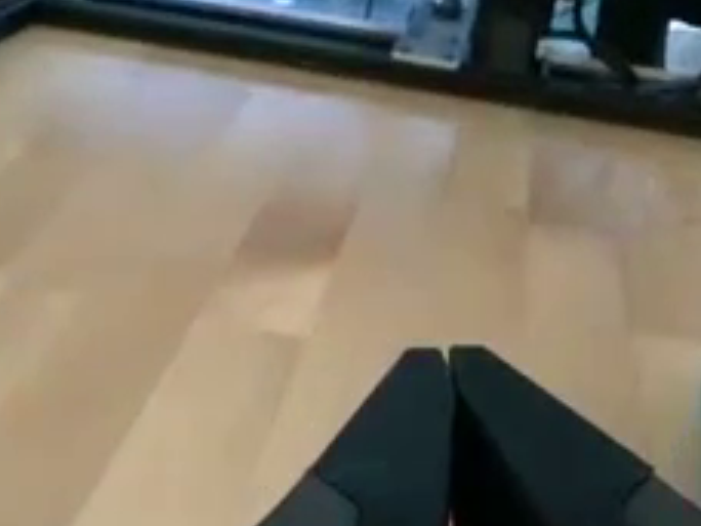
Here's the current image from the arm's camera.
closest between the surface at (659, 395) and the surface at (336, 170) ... surface at (659, 395)
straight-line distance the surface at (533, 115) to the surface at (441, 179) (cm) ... 16.2
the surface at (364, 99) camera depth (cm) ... 70.9
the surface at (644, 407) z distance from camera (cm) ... 41.6
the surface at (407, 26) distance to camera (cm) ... 80.7
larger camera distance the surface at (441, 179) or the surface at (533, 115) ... surface at (533, 115)
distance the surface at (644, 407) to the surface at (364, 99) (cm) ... 35.9
